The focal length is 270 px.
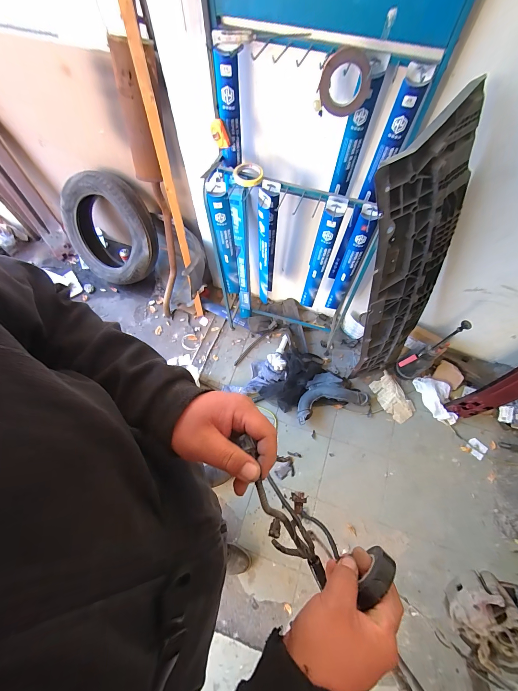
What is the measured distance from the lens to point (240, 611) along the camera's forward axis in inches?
40.10

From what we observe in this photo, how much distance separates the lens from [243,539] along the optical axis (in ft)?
3.887

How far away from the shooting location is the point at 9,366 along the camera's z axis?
187 mm

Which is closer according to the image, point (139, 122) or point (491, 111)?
point (491, 111)

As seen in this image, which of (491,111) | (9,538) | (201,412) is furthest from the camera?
(491,111)

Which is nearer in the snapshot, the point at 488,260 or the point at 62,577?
the point at 62,577

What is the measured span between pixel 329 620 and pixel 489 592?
0.880m

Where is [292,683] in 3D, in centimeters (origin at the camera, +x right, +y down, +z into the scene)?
(2.9, 28.4, 20.3)

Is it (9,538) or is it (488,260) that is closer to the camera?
(9,538)

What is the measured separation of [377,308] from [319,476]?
2.760 feet

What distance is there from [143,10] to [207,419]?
1.275m

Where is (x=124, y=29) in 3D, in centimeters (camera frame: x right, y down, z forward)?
(-41.0, -95.9, 92.0)

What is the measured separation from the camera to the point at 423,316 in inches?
54.98

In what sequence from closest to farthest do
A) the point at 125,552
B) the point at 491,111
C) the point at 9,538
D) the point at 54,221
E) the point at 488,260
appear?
the point at 9,538, the point at 125,552, the point at 491,111, the point at 488,260, the point at 54,221

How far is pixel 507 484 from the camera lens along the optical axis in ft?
4.109

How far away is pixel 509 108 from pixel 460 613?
4.551 feet

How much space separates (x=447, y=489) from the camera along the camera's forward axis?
1.249 metres

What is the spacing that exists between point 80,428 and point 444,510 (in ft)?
5.314

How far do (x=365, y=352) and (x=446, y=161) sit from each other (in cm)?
76.3

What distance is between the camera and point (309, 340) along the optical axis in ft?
5.361

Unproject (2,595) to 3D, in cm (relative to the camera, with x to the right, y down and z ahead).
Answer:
(-13.0, 12.7, 12.7)

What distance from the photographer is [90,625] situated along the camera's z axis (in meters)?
0.154

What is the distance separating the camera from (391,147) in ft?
2.773
